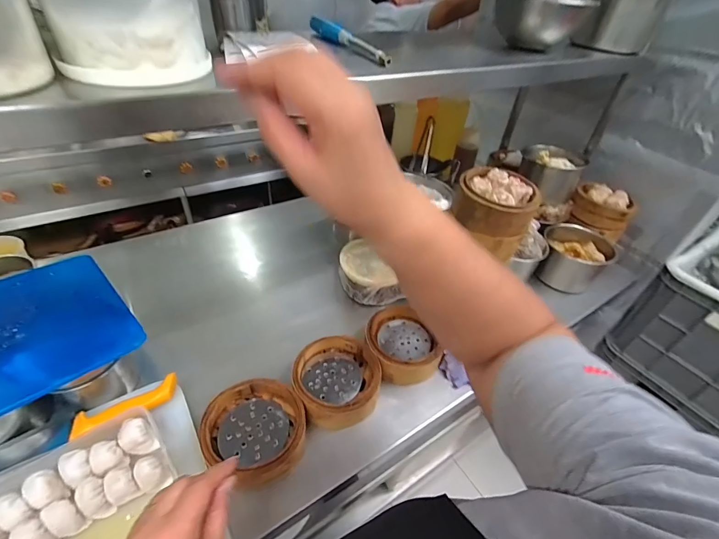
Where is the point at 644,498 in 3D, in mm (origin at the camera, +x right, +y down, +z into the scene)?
(138, 111, 168)

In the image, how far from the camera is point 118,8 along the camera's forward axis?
0.266 m

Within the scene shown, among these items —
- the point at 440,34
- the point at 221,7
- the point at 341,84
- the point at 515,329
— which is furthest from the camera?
the point at 440,34

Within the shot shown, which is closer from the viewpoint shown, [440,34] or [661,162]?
[661,162]

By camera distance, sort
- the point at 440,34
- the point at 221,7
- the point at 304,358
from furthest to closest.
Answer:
the point at 440,34
the point at 304,358
the point at 221,7

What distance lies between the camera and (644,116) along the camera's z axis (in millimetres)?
810

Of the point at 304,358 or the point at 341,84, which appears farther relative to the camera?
the point at 304,358

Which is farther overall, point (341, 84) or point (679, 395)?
point (679, 395)

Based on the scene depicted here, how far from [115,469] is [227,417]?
0.473 feet

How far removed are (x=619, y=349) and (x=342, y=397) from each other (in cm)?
94.1

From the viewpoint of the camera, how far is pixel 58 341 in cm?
50.8

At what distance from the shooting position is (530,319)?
1.055 ft

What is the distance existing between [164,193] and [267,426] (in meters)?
1.733

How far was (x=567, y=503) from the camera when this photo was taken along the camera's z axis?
19.4 cm

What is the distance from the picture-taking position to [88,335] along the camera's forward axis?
20.34 inches

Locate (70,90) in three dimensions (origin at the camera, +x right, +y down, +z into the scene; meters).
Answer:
(-0.260, -0.162, 0.311)

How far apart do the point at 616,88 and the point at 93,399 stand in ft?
3.803

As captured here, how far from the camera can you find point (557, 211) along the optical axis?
2.737 feet

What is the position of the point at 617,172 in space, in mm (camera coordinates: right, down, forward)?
(659, -247, 881)

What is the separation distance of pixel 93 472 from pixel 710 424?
4.503ft

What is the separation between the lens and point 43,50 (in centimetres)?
27.8

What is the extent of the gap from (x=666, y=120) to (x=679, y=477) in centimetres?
90.6

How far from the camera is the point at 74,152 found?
1.562 meters
